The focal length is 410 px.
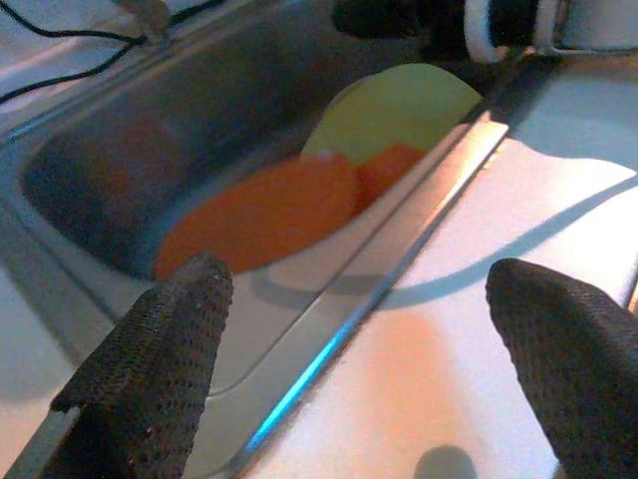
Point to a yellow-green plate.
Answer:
(410, 110)

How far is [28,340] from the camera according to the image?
0.194m

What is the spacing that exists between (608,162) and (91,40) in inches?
19.94

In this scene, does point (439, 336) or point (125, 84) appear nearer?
point (439, 336)

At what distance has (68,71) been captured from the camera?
0.442 m

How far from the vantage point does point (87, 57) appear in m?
0.449

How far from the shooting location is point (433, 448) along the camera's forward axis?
0.122m

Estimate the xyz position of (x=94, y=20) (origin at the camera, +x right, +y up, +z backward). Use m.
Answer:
(-0.250, 0.249, -0.442)

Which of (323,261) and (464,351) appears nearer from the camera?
(464,351)

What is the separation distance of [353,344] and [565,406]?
3.35 inches

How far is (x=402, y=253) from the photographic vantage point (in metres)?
0.170

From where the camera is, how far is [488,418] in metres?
0.125

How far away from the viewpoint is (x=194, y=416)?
0.078 metres

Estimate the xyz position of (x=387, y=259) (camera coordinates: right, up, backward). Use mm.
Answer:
(28, -7, -170)

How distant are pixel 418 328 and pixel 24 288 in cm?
21.3

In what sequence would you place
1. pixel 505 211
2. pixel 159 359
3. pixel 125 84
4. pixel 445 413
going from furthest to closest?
pixel 125 84
pixel 505 211
pixel 445 413
pixel 159 359

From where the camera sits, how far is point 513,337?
0.090 metres

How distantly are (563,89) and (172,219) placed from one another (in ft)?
1.313
